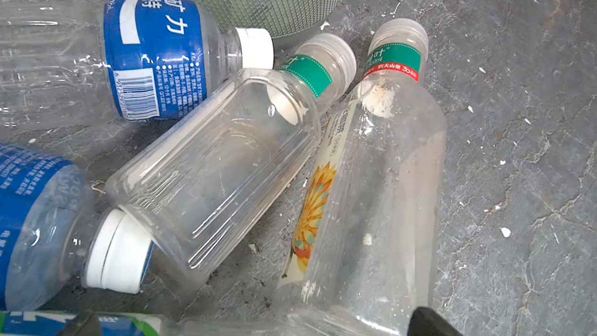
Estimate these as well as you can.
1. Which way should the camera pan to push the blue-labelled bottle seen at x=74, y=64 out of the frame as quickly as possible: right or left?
right
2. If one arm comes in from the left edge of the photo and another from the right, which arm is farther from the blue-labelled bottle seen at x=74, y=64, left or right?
right
